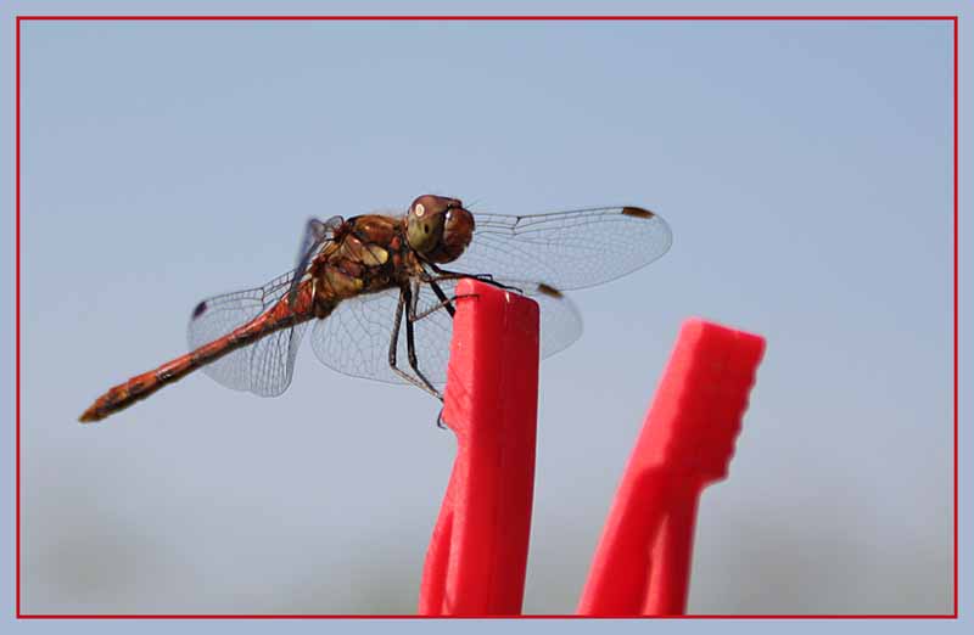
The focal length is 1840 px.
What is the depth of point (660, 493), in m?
0.156
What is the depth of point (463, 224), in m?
0.235
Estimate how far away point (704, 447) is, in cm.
15.3
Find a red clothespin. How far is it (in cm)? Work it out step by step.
Position in the image: (487, 458)
Opposite edges: (472, 613), (499, 290)
Size in pixels = √((499 − 472)² + (613 − 290)²) = 324 px
Actual size ≈ 2.8 cm
Distance = focal length × actual size ÷ size in pixels = 1840 × 2.8 ÷ 324 = 15.9 cm
